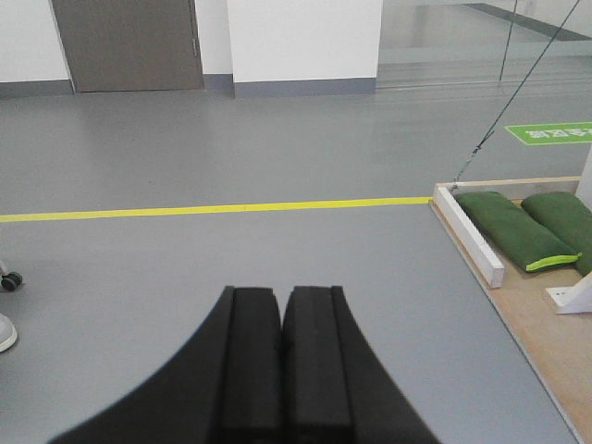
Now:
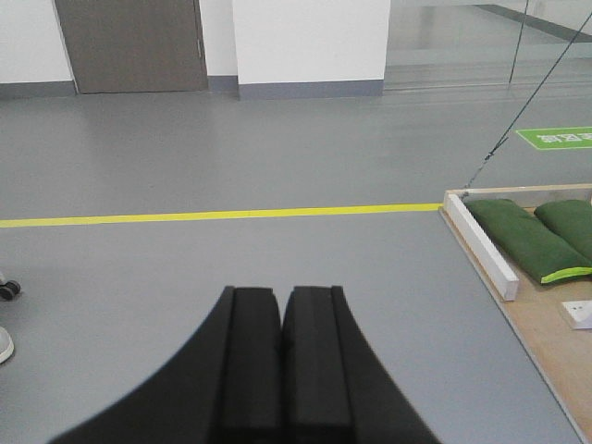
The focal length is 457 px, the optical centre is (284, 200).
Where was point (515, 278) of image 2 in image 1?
[501, 266]
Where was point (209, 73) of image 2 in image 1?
[204, 72]
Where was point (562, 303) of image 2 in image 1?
[546, 289]
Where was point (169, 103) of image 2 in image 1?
[165, 101]
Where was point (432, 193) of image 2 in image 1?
[423, 187]
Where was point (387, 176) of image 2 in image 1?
[379, 171]
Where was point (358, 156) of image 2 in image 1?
[351, 152]
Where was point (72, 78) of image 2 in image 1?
[69, 77]
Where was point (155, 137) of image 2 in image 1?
[152, 134]
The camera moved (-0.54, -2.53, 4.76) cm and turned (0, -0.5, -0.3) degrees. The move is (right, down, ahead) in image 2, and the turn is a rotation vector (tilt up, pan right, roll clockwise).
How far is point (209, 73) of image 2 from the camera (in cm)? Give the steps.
Match in image 1: (204, 72)
Lens distortion: small
Corrected for the turn = (204, 72) rotated by (0, 0.5, 0.3) degrees = (209, 72)
Parallax in y = 72 - 73 = -1 px, too small to triangulate
Estimated depth ~ 321.4 cm
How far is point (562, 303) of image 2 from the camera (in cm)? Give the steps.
Match in image 1: (546, 289)
Lens distortion: small
Corrected for the turn = (546, 289) rotated by (0, 0.5, 0.3) degrees = (551, 291)
Parallax in y = 291 - 303 = -12 px
Pixels from centre = 291 - 200 = 91 px
Depth = (focal length * move down - pixels from centre * move ahead) / parallax = (457 * (-2.53) - 91 * 4.76) / (-12) = (-1156.21 - 433.16) / (-12) = -1589.37 / (-12) = 132.4 cm
